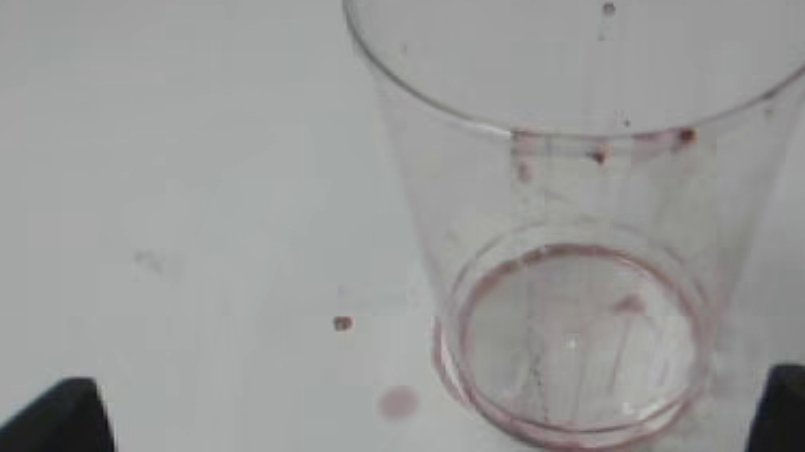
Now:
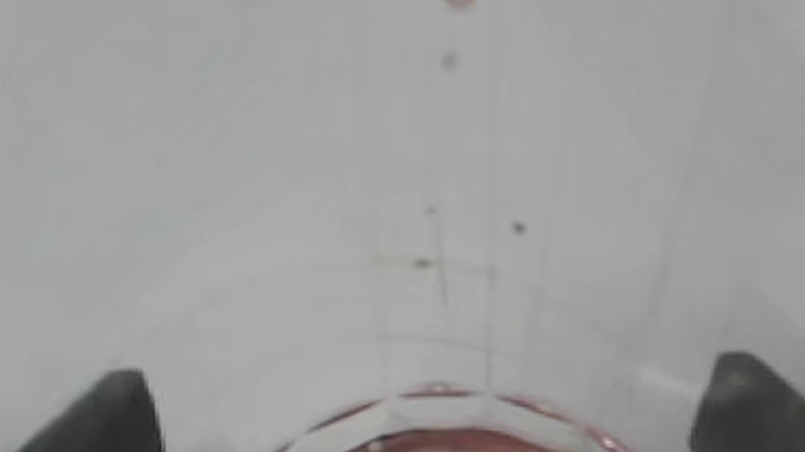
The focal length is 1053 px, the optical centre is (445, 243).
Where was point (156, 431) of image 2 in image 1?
on the gripper
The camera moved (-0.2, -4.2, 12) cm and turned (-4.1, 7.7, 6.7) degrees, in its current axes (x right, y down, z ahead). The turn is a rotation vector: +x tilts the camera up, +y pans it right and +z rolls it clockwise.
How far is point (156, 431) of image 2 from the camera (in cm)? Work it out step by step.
Match in image 1: it moves with the camera, so can't triangulate
Depth by eye ≈ 11.6 cm
